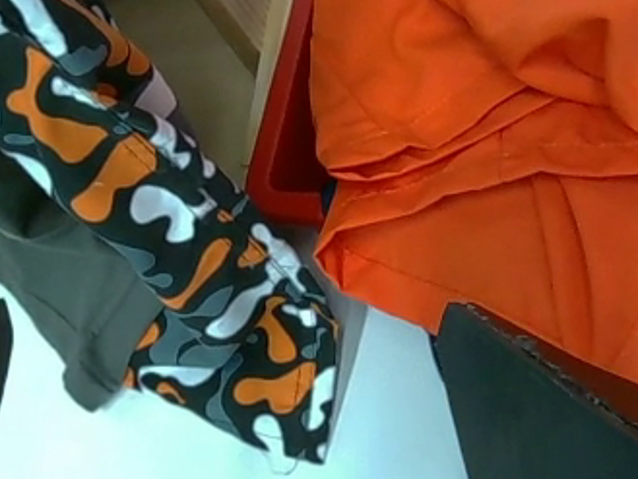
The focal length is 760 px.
**Question:** Check if the red bin located at (280, 165) is closer to camera than pixel (625, 64).
**Answer:** no

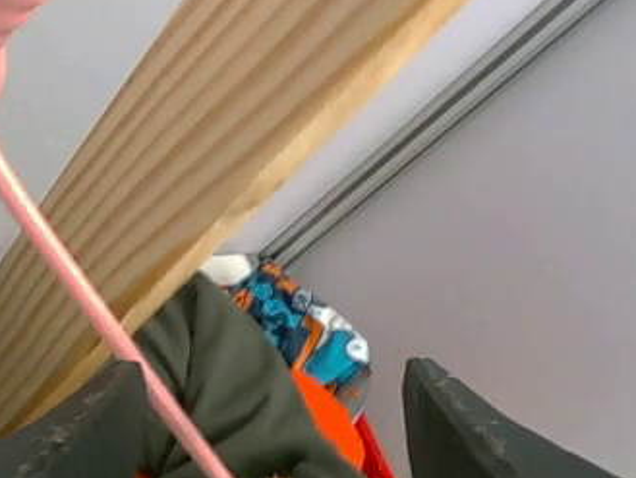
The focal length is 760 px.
**Question:** Check if pixel (609, 55) is closer to camera than pixel (470, 432).
**Answer:** no

